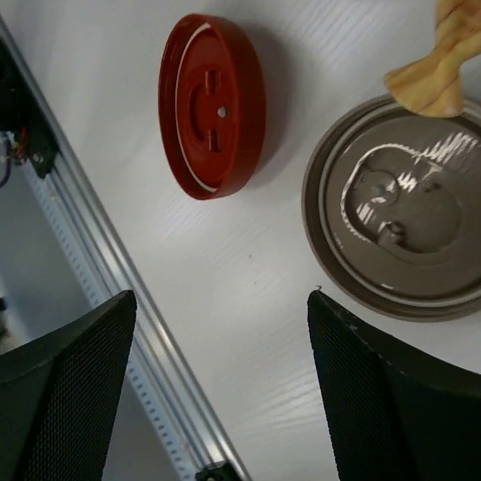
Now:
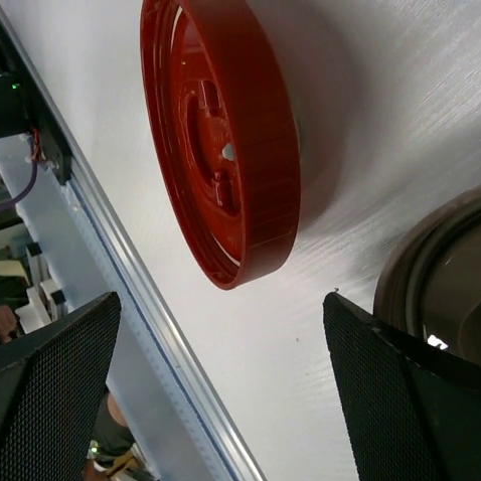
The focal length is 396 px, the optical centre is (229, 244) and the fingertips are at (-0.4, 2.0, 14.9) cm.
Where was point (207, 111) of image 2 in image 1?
[207, 90]
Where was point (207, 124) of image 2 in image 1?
[205, 100]
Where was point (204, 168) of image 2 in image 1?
[198, 131]
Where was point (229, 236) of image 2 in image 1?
[214, 170]
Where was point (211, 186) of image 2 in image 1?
[203, 140]
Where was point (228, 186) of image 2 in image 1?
[216, 137]
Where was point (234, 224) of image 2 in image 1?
[219, 160]
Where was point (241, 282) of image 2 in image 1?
[216, 196]
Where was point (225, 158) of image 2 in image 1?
[220, 116]
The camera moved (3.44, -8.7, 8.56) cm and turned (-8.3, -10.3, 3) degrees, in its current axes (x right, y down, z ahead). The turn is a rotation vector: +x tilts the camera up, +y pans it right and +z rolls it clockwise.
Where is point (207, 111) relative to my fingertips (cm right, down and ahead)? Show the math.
In image 1: (207, 90)
Lens distortion: small
With the camera's turn undone = (207, 90) rotated by (8.3, 10.3, -3) degrees = (269, 18)
Parallax in y = 18 − 111 = -93 px
Pixels from centre = 18 − 244 = -226 px
Depth = (focal length × move down − pixels from centre × move ahead) / parallax = (396 × (-8.7) − (-226) × 8.56) / (-93) = (-3445.2 − (-1934.56)) / (-93) = -1510.64 / (-93) = 16.2 cm
Right of the camera = (x − centre x) × depth / focal length = (207 − 229) × 16.2 / 396 = -0.9 cm
Down from the camera = (y − centre y) × depth / focal length = (111 − 244) × 16.2 / 396 = -5.4 cm
From the fingertips = (right, down, depth) − fingertips = (-0.9, -5.4, 16.2) − (-0.4, 2.0, 14.9) = (-0.5, -7.4, 1.3) cm
Between the fingers? no
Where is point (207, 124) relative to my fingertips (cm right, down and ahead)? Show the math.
In image 1: (205, 100)
Lens distortion: small
With the camera's turn undone = (205, 100) rotated by (8.3, 10.3, -3) degrees = (268, 30)
Parallax in y = 30 − 124 = -94 px
Pixels from centre = 30 − 244 = -214 px
Depth = (focal length × move down − pixels from centre × move ahead) / parallax = (396 × (-8.7) − (-214) × 8.56) / (-94) = (-3445.2 − (-1831.84)) / (-94) = -1613.36 / (-94) = 17.2 cm
Right of the camera = (x − centre x) × depth / focal length = (207 − 229) × 17.2 / 396 = -1.0 cm
Down from the camera = (y − centre y) × depth / focal length = (124 − 244) × 17.2 / 396 = -5.2 cm
From the fingertips = (right, down, depth) − fingertips = (-1.0, -5.2, 17.2) − (-0.4, 2.0, 14.9) = (-0.6, -7.2, 2.3) cm
Between the fingers? no
